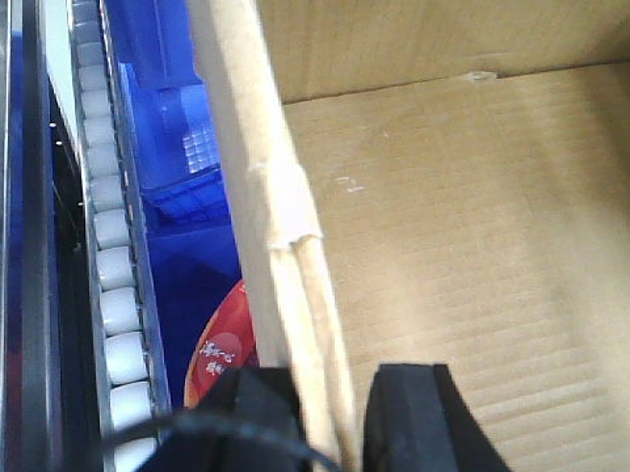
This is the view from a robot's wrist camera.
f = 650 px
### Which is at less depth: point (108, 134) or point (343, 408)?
point (343, 408)

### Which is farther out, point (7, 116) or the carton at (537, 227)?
point (7, 116)

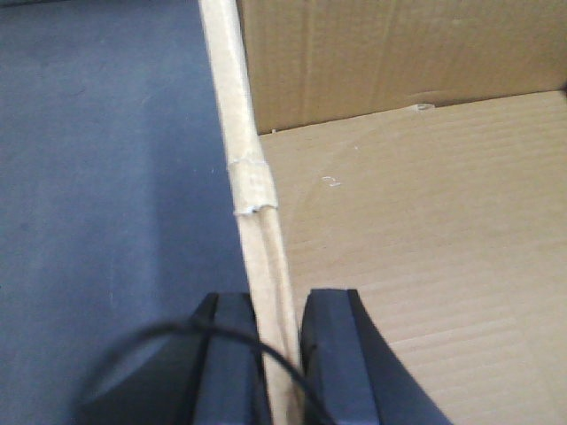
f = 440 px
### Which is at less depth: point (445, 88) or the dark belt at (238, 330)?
the dark belt at (238, 330)

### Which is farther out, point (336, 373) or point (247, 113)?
point (247, 113)

